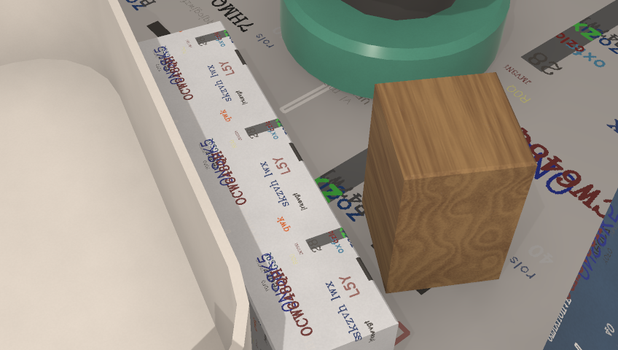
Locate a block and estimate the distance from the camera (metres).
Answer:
(444, 180), 0.305 metres

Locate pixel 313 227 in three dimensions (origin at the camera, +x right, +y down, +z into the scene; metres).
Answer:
(0.002, 0.020, 0.331)

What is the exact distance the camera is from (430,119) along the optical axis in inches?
12.58

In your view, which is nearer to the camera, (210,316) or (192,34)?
(210,316)

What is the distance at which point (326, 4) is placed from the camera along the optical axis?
1.401 ft

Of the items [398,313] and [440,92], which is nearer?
[440,92]

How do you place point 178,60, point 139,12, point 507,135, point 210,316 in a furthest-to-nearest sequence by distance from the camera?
point 139,12
point 178,60
point 210,316
point 507,135

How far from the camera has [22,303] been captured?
0.348m

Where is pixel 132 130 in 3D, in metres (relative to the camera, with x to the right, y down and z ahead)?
(-0.085, -0.022, 0.412)

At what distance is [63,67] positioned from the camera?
1.443 feet

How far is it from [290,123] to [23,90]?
13.5 cm

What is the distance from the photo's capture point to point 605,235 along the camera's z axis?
226 millimetres

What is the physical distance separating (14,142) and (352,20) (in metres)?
0.172

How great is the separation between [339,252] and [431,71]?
130mm

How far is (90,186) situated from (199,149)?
0.065 meters

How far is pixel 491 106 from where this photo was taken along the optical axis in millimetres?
325

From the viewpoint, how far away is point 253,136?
362 millimetres

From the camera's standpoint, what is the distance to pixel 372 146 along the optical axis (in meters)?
0.350
